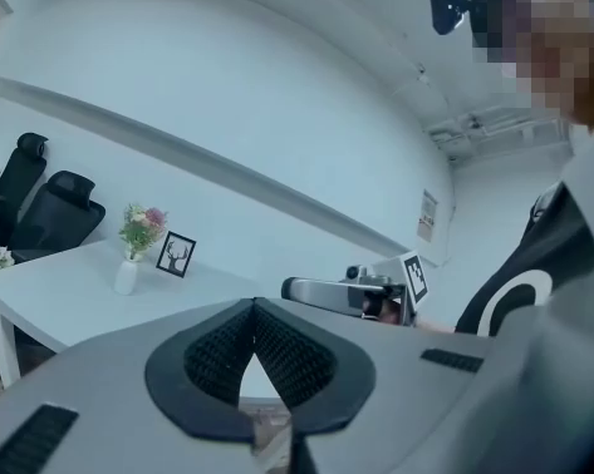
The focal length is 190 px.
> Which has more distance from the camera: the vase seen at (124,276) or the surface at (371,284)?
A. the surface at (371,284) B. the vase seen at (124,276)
B.
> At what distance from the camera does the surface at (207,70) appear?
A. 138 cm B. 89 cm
B.
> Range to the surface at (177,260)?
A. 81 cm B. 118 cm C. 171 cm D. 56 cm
A.
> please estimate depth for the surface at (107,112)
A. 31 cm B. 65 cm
B.
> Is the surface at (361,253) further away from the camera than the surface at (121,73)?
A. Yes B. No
A.
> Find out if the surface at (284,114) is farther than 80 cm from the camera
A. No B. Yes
B.
